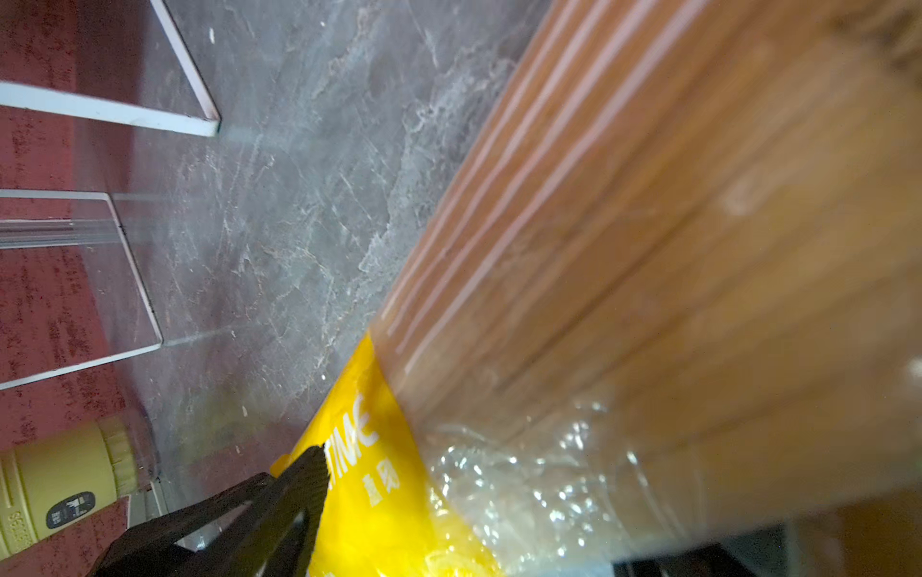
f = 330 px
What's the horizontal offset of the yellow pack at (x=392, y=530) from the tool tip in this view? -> 1.9 cm left
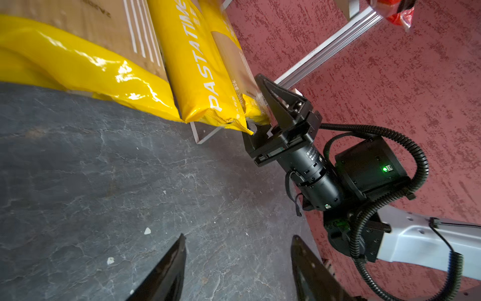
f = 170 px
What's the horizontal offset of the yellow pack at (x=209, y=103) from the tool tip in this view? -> 2.2 cm left
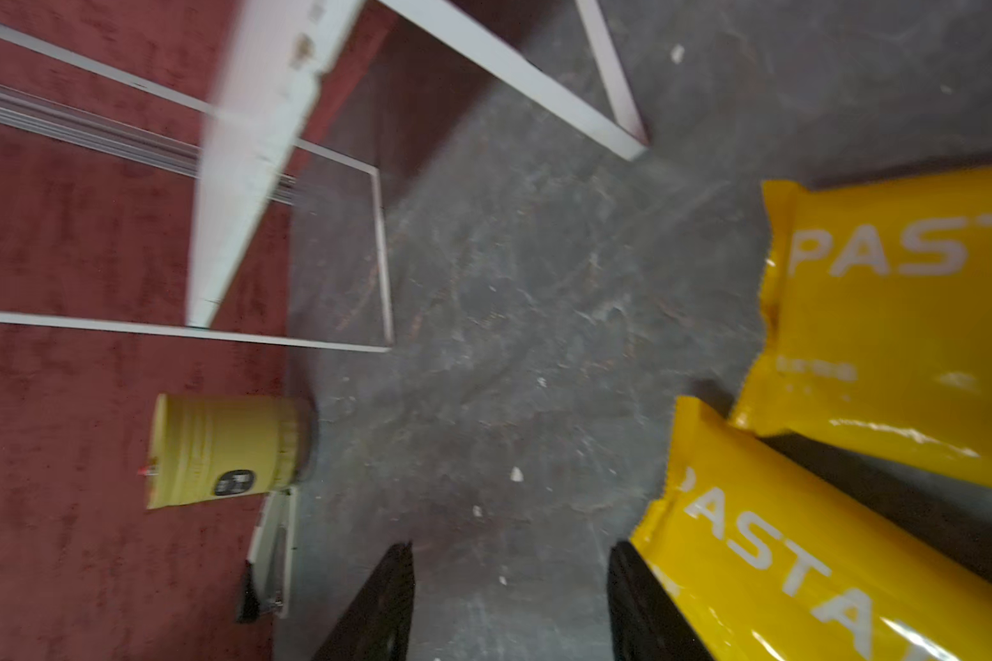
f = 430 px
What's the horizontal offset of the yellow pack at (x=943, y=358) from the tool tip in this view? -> 12.2 cm right
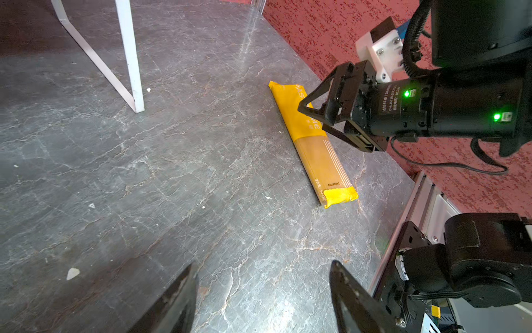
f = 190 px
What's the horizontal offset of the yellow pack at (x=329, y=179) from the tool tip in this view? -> 11.8 cm right
